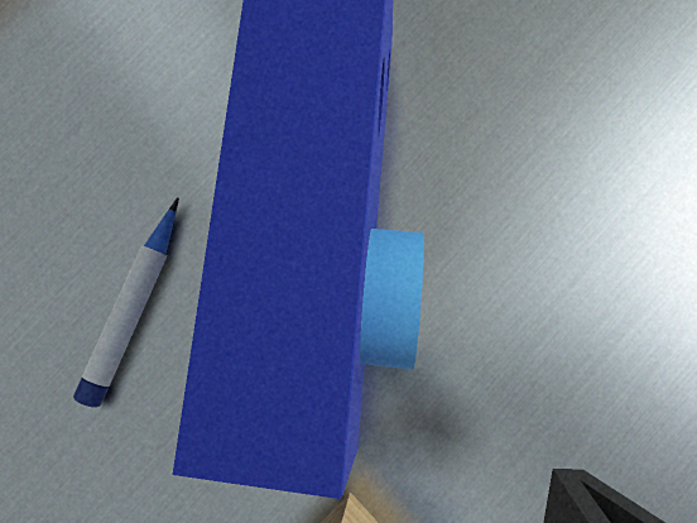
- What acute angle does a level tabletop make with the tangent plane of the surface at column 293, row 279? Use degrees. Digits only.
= 0
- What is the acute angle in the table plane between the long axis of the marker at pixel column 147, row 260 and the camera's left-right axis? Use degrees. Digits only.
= 69
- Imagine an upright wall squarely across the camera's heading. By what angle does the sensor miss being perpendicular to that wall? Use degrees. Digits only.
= 10
